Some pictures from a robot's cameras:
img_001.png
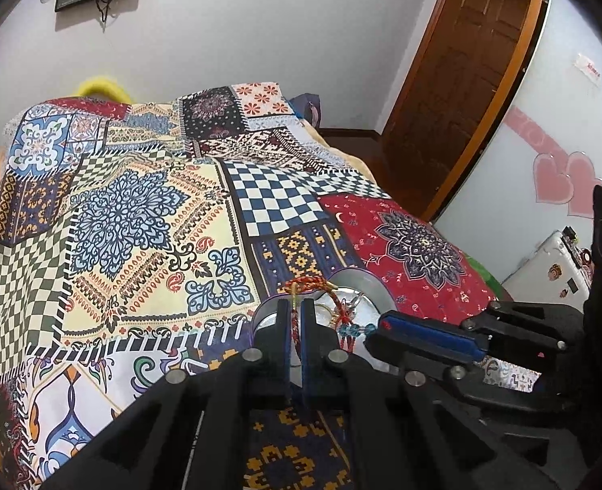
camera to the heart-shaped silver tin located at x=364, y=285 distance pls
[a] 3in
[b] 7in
[b] 7in
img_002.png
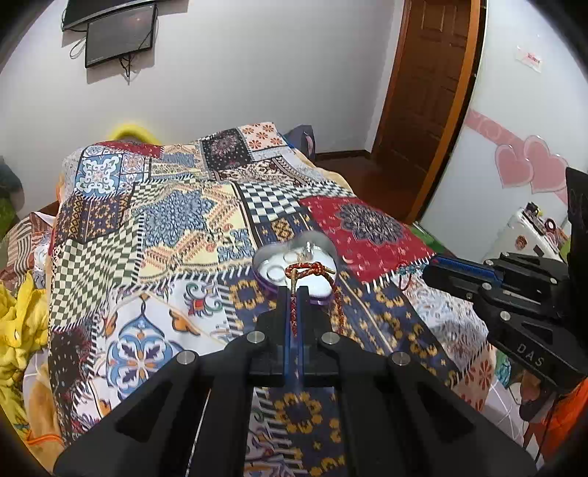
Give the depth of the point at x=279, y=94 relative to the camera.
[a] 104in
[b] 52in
[b] 52in
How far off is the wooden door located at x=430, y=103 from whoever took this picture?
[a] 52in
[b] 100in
[a] 52in
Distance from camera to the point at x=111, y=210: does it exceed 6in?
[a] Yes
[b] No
[a] Yes
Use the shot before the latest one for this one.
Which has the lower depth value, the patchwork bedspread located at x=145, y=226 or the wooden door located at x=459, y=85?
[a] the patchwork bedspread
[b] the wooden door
[a] the patchwork bedspread
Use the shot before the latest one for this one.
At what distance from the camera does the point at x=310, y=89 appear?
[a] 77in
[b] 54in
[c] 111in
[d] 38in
[b] 54in
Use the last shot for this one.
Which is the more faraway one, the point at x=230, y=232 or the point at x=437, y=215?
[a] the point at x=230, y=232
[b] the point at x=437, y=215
[b] the point at x=437, y=215
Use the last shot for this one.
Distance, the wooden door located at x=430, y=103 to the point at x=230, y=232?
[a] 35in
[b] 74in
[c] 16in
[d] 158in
[b] 74in
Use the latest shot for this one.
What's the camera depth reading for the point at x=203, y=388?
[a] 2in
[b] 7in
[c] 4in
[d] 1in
[a] 2in
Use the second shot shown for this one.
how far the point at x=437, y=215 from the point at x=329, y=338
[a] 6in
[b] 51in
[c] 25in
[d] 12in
[b] 51in
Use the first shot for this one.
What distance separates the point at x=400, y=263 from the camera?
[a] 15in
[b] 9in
[b] 9in
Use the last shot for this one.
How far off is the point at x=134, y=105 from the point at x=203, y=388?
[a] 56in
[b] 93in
[a] 56in
